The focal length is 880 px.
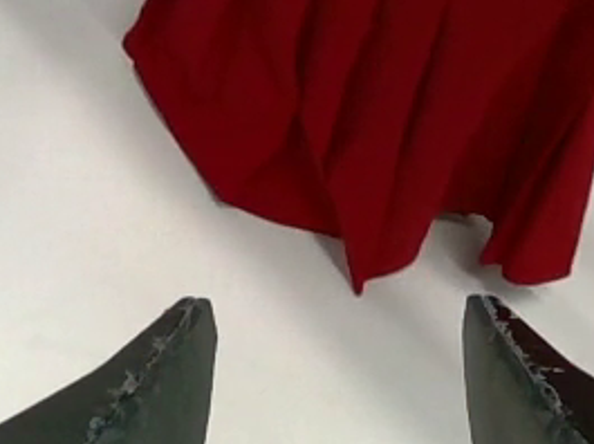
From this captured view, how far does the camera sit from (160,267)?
0.670m

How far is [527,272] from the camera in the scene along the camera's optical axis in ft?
2.185

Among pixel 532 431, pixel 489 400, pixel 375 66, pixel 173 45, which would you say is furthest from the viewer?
pixel 173 45

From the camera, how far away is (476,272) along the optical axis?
2.413 ft

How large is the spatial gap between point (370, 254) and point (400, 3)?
0.193 meters

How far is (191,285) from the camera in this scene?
666 millimetres

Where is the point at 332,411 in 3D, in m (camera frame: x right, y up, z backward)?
(0.026, -0.135, -0.626)

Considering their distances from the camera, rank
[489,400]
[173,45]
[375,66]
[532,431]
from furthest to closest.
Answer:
[173,45] > [375,66] > [489,400] > [532,431]

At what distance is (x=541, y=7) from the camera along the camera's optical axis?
0.554m

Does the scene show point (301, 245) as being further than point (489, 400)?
Yes

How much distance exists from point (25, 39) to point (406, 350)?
43.5cm

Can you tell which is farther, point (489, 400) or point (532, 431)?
point (489, 400)

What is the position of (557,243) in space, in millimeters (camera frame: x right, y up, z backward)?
(195, -16, -647)

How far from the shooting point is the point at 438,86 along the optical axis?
607mm

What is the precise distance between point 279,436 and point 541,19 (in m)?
0.330

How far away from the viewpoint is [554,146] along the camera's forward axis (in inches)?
23.66

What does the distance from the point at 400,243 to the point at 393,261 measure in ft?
0.057

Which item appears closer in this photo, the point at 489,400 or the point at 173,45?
the point at 489,400

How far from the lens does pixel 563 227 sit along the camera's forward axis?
63.8 cm

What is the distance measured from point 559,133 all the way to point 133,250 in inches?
12.82

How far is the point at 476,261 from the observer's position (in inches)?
29.24

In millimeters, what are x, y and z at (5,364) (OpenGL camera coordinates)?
(-193, -94, -594)

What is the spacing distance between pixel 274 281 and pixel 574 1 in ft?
0.994
